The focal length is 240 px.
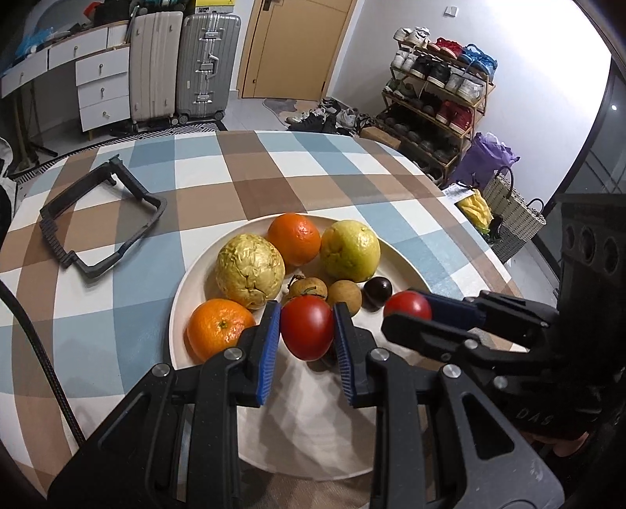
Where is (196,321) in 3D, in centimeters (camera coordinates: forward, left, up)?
(11.7, 6.1, -4.2)

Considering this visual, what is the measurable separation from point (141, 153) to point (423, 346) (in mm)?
374

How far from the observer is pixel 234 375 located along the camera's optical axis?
72mm

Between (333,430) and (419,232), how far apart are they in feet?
0.829

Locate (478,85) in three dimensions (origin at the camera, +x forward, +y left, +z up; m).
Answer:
(0.876, -0.984, 0.915)

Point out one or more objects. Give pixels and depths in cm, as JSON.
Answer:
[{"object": "smooth yellow-green fruit", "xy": [349, 250], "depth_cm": 17.0}, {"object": "red tomato", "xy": [307, 327], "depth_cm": 11.2}, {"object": "wrinkled yellow fruit", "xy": [250, 269], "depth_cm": 13.7}, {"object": "dark plum", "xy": [378, 292], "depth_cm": 18.2}, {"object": "cream plate", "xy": [395, 269], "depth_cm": 20.7}]

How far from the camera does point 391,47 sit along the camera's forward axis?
1.453 m

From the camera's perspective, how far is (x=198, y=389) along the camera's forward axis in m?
0.059

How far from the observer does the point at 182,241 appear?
19.1cm

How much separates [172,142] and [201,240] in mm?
205

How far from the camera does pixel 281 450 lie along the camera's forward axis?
103mm

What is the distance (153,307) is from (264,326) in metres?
0.105

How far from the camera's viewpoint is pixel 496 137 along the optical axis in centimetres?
97.2

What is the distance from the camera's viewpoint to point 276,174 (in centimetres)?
29.0

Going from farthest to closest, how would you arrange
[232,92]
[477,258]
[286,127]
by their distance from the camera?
1. [232,92]
2. [286,127]
3. [477,258]

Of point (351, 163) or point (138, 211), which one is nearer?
point (138, 211)

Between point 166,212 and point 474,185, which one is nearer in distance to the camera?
point 166,212

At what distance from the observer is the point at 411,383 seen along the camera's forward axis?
0.064 metres
